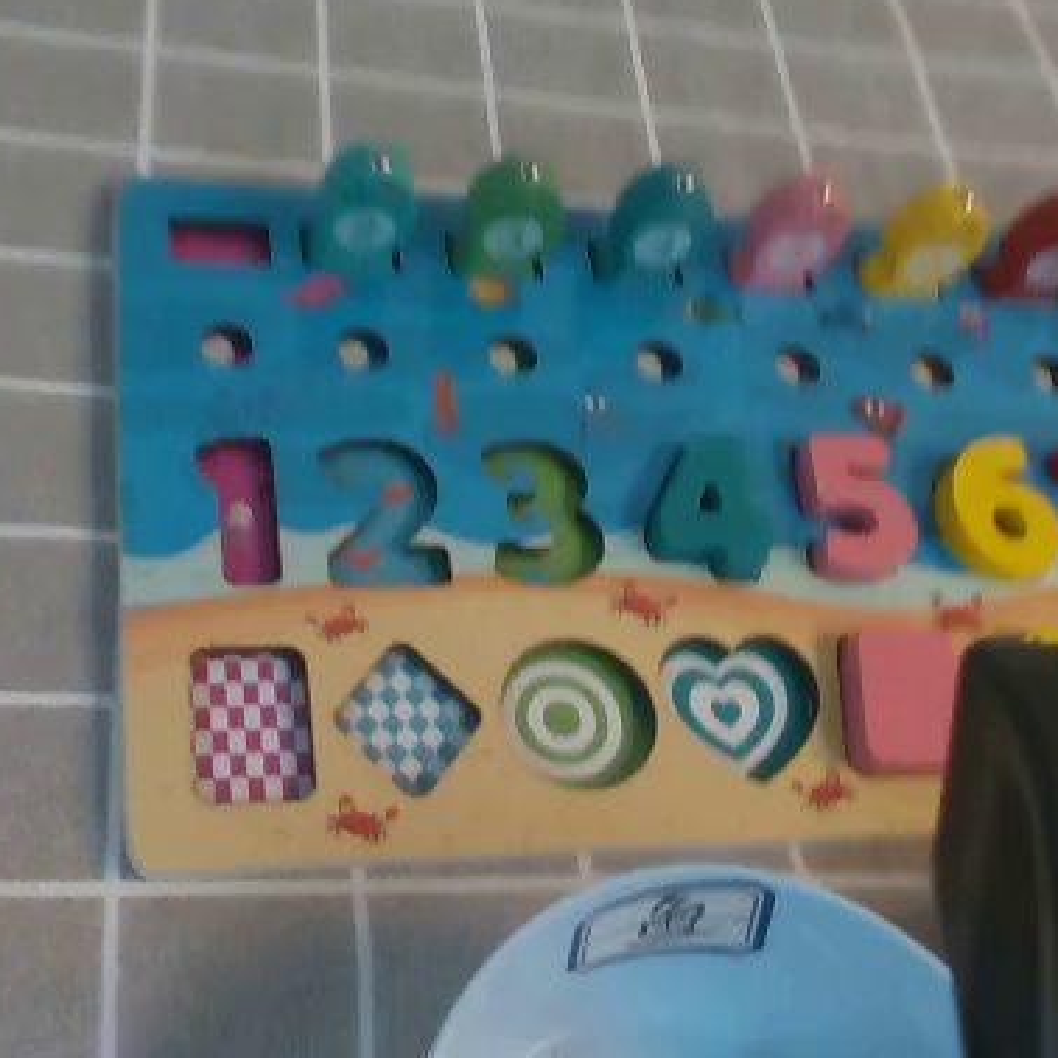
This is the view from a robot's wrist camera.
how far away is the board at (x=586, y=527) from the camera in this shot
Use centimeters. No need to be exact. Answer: About 40 cm
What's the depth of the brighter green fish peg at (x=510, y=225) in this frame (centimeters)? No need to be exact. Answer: About 42 cm
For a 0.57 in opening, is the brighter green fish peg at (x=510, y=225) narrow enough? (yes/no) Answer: No
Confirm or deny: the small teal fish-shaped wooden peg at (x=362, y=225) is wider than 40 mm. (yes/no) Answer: No
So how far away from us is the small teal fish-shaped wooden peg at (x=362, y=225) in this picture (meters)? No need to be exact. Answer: About 0.41 m
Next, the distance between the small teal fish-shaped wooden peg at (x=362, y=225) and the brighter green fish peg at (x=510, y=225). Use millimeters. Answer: About 37 mm
